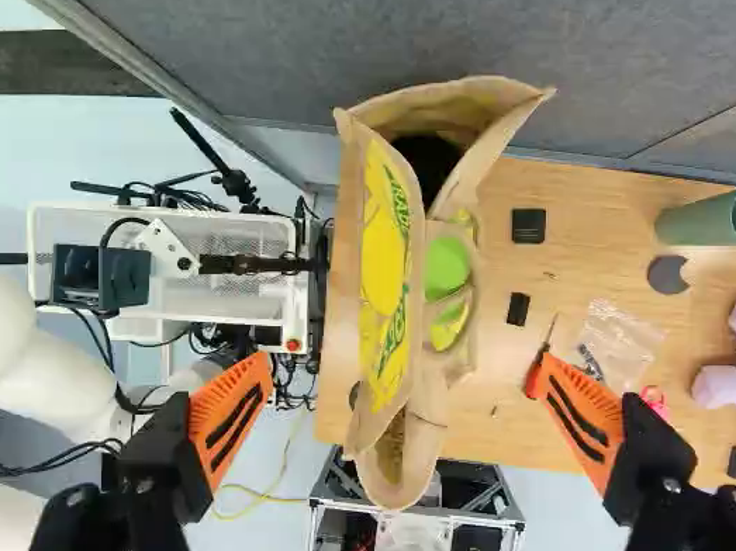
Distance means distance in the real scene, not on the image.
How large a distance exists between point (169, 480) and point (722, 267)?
87.2 cm

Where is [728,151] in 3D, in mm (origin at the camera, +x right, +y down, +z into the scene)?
(608, -212, 507)

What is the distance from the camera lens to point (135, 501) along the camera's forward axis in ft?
0.346

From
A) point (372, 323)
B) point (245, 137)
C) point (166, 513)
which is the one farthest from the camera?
point (245, 137)

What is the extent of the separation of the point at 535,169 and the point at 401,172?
15.28 inches

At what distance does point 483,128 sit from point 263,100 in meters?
0.393

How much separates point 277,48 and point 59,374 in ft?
1.608

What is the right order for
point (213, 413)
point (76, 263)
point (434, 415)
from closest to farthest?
point (213, 413) < point (76, 263) < point (434, 415)

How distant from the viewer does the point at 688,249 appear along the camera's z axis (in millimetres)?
577

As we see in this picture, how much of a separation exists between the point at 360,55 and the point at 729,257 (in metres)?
0.747

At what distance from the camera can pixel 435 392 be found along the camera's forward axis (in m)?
0.373

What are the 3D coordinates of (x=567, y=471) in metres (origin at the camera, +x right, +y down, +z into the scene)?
(0.393, 0.389, 0.613)

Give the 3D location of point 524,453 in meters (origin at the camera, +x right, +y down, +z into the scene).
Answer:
(0.308, 0.353, 0.626)

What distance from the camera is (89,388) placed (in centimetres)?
48.1

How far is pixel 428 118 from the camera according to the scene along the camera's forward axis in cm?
45.6

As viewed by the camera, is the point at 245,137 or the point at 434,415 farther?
the point at 245,137

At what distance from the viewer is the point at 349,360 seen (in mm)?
659

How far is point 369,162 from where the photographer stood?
459 millimetres

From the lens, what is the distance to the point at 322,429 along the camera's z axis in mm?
676

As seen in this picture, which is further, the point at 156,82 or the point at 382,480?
the point at 156,82

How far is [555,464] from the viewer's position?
617mm

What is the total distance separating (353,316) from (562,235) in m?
0.425

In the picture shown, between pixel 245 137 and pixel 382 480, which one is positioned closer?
pixel 382 480
